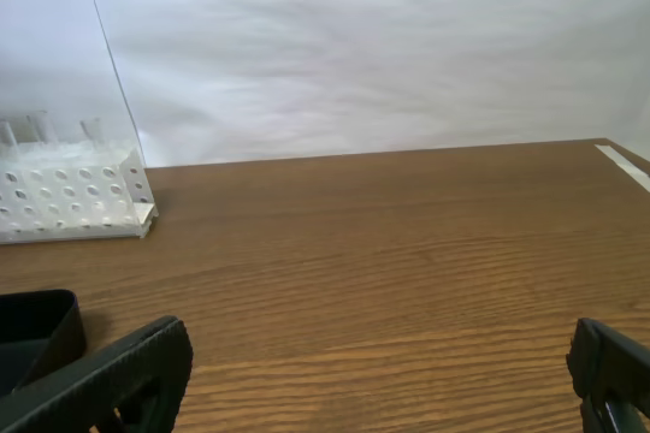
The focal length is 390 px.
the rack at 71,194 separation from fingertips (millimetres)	443
